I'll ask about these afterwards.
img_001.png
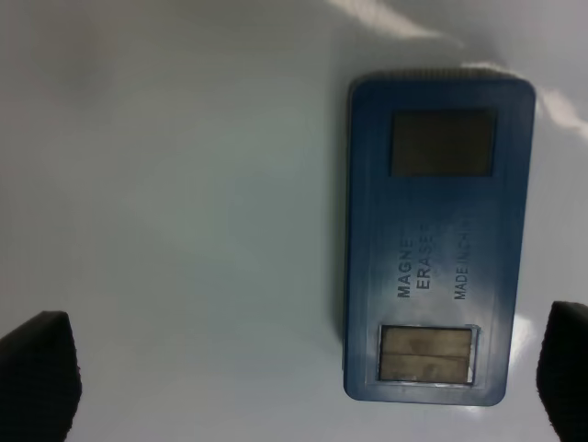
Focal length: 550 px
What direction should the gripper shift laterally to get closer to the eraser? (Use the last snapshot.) right
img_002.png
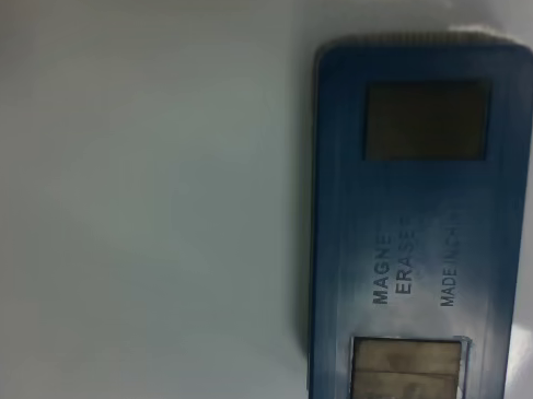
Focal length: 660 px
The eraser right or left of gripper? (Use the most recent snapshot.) right
